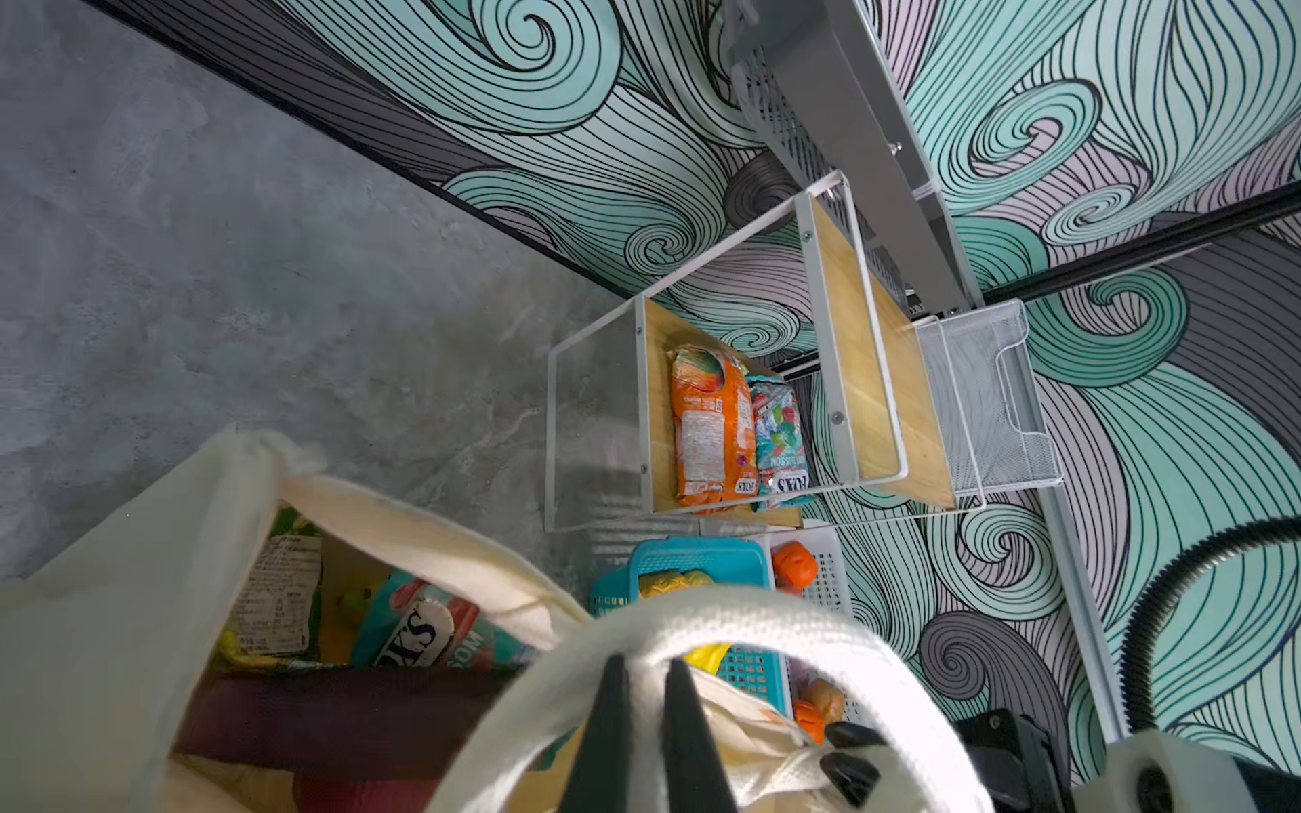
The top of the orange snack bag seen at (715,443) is 20.0 cm above the floor.
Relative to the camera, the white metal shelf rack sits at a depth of 31.4 cm.
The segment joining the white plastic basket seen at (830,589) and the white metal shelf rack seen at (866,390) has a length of 59.6 cm.
